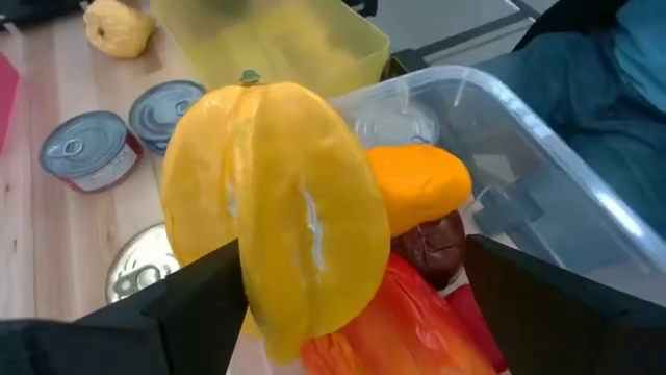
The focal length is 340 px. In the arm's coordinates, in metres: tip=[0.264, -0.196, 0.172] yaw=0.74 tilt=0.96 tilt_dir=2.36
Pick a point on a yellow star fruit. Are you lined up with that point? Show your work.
Yellow star fruit: pixel (282, 213)
Where the gripper would land, going straight down: (366, 249)
Offset right in the image ≈ -0.023 m
Offset up in the image ≈ 0.001 m
Image right, in the arm's axes = (cos(yaw), sin(yaw)) = (cos(0.74), sin(0.74)) = (0.738, 0.674)
Image up, in the arm's axes = (-sin(yaw), cos(yaw)) = (-0.674, 0.738)
Move = offset right * image right + offset up * image up = -0.023 * (0.738, 0.674) + 0.001 * (-0.674, 0.738) = (-0.018, -0.015) m
Target = tip + move = (0.264, -0.196) + (-0.018, -0.015) = (0.246, -0.211) m
Length of the move = sqrt((-0.018)^2 + (-0.015)^2) = 0.023 m
Lined up (within 0.02 m)? 0.023 >= 0.02, so no
